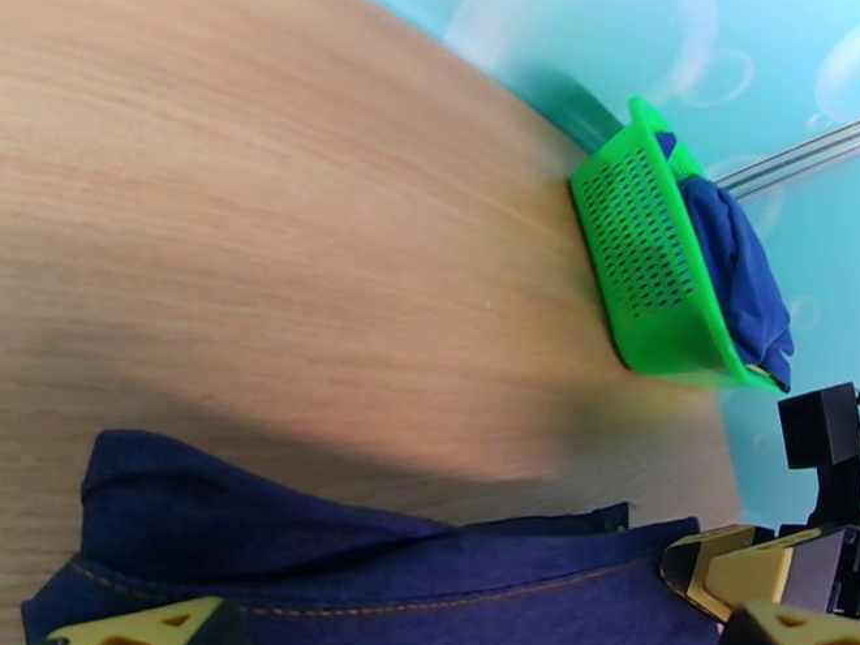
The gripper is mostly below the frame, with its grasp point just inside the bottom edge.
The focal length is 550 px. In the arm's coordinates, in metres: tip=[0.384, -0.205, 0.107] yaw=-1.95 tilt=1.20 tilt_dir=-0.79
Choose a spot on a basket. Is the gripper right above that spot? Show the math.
Basket: pixel (671, 334)
Spot straight below the gripper: (270, 639)
Offset right in the picture ~ 0.247 m
Offset up in the picture ~ 0.225 m
Picture right, in the arm's axes = (cos(yaw), sin(yaw)) = (cos(-1.95), sin(-1.95)) = (-0.370, -0.929)
Picture up, in the arm's axes = (-sin(yaw), cos(yaw)) = (0.929, -0.370)
Move = offset right * picture right + offset up * picture up = 0.247 * (-0.370, -0.929) + 0.225 * (0.929, -0.370) = (0.118, -0.313) m
New position = tip + move = (0.384, -0.205) + (0.118, -0.313) = (0.502, -0.518) m
Distance to move = sqrt(0.118**2 + (-0.313)**2) = 0.335 m
Lined up (within 0.02 m)? 0.335 >= 0.02, so no
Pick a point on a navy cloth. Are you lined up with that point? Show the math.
Navy cloth: pixel (747, 292)
Spot straight below the gripper: (270, 639)
Offset right in the picture ~ 0.288 m
Offset up in the picture ~ 0.261 m
Picture right, in the arm's axes = (cos(yaw), sin(yaw)) = (cos(-1.95), sin(-1.95)) = (-0.370, -0.929)
Picture up, in the arm's axes = (-sin(yaw), cos(yaw)) = (0.929, -0.370)
Move = offset right * picture right + offset up * picture up = 0.288 * (-0.370, -0.929) + 0.261 * (0.929, -0.370) = (0.136, -0.364) m
New position = tip + move = (0.384, -0.205) + (0.136, -0.364) = (0.520, -0.569) m
Distance to move = sqrt(0.136**2 + (-0.364)**2) = 0.389 m
Lined up (within 0.02 m)? 0.389 >= 0.02, so no
